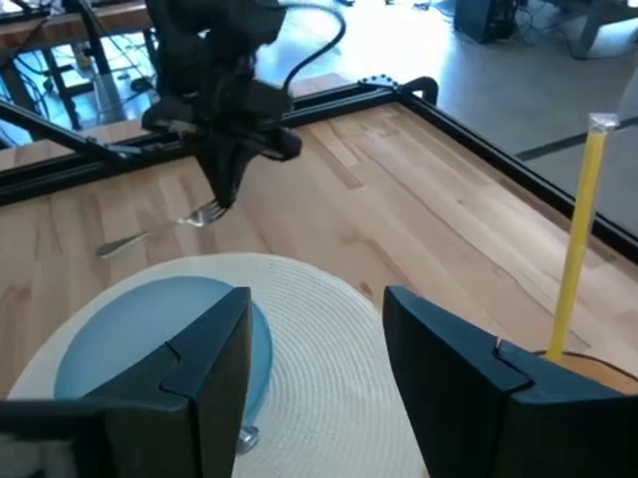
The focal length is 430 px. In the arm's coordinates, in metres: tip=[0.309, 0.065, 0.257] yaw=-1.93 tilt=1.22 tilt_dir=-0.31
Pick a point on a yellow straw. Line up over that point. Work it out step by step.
Yellow straw: at (582, 218)
Spot straight below the gripper: below the picture
Error right in the picture ≈ 0.117 m
Error up in the picture ≈ 0.080 m
Picture right, in the arm's axes = (cos(yaw), sin(yaw)) = (cos(-1.93), sin(-1.93)) = (-0.352, -0.936)
Picture up, in the arm's axes = (-sin(yaw), cos(yaw)) = (0.936, -0.352)
Move = error right * picture right + error up * picture up = 0.117 * (-0.352, -0.936) + 0.080 * (0.936, -0.352) = (0.034, -0.138) m
Goal = tip + move = (0.309, 0.065) + (0.034, -0.138) = (0.343, -0.073) m
Distance to move = sqrt(0.034^2 + (-0.138)^2) = 0.142 m
Lined up before the move (within 0.02 m)? 0.142 >= 0.02, so no
